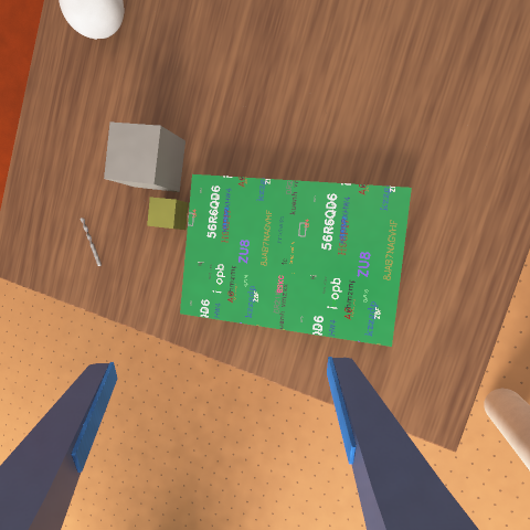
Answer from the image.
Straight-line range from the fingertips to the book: 287 millimetres.
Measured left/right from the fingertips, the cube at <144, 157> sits 98 millimetres left.
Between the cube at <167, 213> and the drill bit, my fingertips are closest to the cube.
